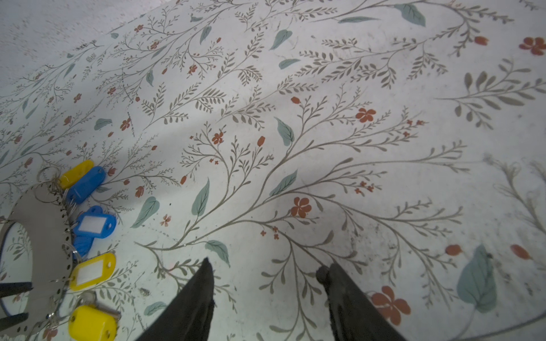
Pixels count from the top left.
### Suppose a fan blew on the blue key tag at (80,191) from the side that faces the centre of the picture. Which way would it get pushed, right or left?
Left.

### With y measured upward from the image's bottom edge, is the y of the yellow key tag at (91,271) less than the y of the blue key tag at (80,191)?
Yes.

